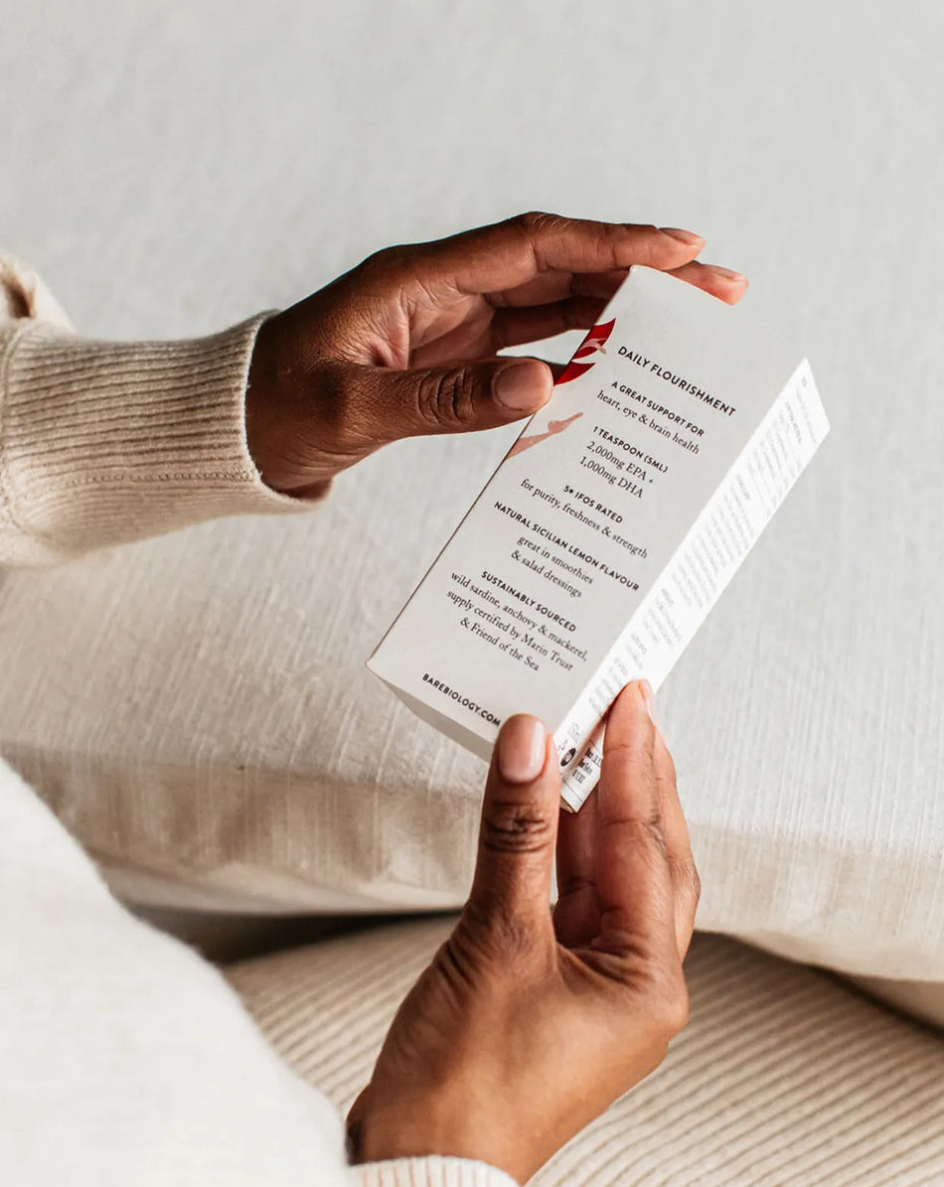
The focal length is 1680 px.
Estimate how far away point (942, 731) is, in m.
0.53
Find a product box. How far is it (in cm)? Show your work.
Position in the image: (606, 523)
Opposite edges: (454, 737), (757, 324)
Apparent size = √((757 - 454)² + (737 - 324)²) = 512 px
Actual size ≈ 13.2 cm
Distance = focal length · actual size / apparent size = 1680 · 13.2 / 512 = 43.3 cm
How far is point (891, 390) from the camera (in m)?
0.60
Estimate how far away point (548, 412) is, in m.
0.44
